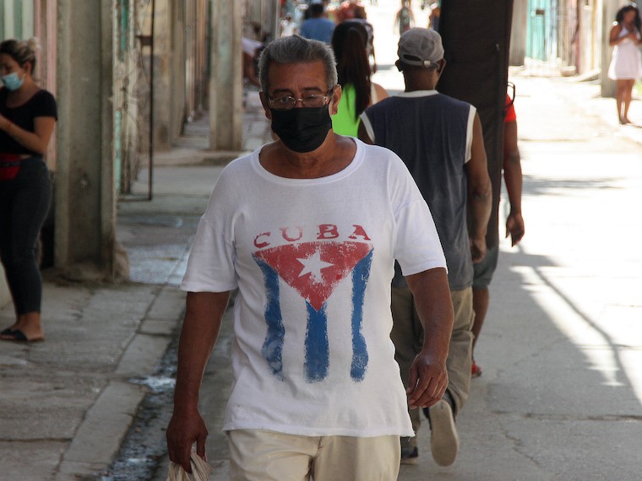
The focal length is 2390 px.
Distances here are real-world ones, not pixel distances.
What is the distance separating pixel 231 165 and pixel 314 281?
17.5 inches

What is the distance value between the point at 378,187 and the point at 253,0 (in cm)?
6171

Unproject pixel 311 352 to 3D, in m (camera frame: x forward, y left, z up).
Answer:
(5.64, 0.02, -0.26)

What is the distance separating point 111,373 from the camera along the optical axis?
12.8 m

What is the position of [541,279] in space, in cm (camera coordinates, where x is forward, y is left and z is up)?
(1783, -164, -29)

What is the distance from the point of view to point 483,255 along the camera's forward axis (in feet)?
34.4

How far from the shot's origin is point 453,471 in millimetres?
9772

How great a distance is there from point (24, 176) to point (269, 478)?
25.1ft

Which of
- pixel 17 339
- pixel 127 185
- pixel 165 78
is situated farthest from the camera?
pixel 165 78

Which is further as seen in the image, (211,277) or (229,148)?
(229,148)

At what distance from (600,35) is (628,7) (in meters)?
12.1

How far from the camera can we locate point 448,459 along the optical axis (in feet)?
29.9

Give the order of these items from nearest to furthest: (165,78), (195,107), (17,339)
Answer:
1. (17,339)
2. (165,78)
3. (195,107)

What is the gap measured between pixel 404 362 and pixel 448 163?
0.85 metres

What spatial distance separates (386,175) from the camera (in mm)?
5766

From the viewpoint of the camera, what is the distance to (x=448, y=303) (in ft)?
19.5

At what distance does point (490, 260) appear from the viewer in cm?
1154

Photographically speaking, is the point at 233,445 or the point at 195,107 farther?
the point at 195,107

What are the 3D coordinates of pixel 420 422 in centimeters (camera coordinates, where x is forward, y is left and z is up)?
(1032, -43, -79)

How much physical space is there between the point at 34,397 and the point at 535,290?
6.20 metres

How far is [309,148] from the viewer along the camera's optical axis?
5.75 metres

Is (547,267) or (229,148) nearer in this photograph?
(547,267)

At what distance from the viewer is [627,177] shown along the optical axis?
2949cm
